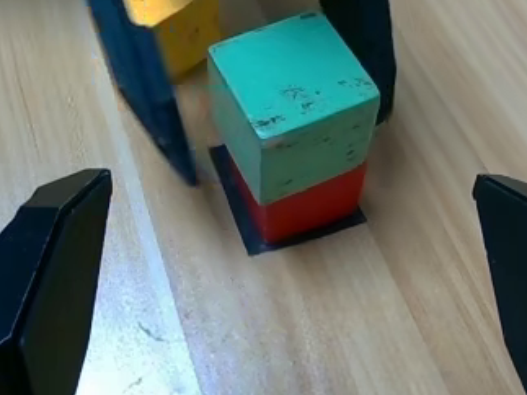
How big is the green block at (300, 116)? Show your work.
Real span ≈ 5.9 cm
Endpoints: (267, 24), (325, 184)
Span in the image = √((325 - 267)² + (184 - 24)²) = 170 px
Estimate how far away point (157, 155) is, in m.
0.28
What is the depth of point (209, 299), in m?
0.24
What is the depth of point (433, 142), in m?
0.27
